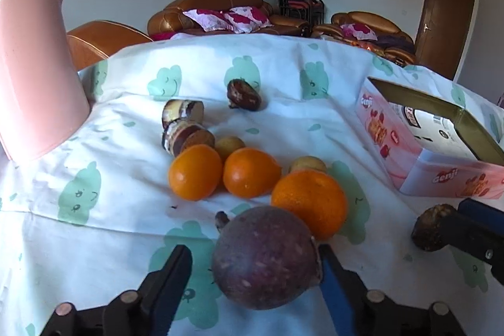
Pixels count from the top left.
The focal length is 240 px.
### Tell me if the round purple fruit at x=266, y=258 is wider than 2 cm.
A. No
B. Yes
B.

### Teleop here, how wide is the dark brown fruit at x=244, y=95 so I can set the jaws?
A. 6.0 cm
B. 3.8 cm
B.

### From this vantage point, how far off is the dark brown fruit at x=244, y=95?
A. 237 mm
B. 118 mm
A.

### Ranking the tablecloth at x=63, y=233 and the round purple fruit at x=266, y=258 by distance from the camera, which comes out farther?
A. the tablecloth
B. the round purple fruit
A.

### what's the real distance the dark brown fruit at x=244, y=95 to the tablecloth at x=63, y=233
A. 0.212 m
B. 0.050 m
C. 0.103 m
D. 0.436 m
A.

